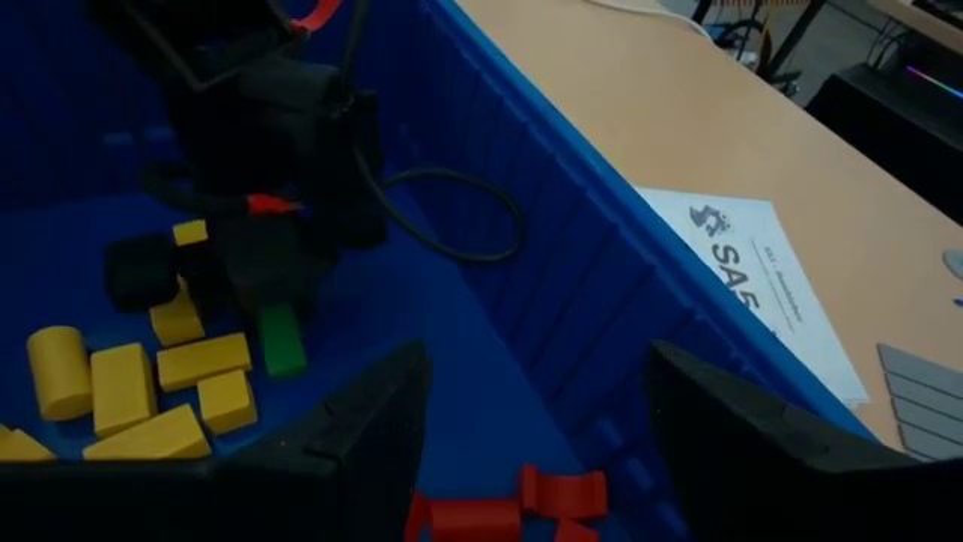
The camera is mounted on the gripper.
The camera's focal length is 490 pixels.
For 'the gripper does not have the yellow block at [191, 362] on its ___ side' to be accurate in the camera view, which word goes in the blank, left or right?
Right.
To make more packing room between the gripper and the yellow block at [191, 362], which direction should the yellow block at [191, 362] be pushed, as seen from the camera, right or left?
Left.
